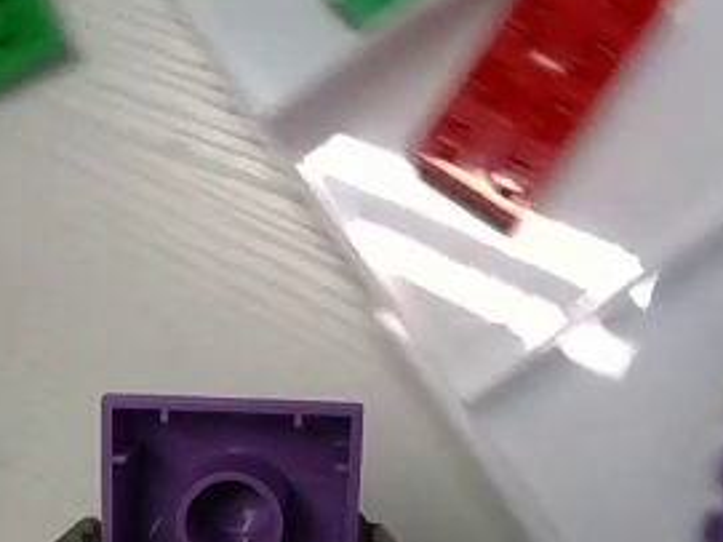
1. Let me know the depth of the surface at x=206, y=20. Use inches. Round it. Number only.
11
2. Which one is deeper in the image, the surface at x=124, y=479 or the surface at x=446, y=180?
surface at x=446, y=180
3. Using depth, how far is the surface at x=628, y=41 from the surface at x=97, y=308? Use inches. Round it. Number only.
6
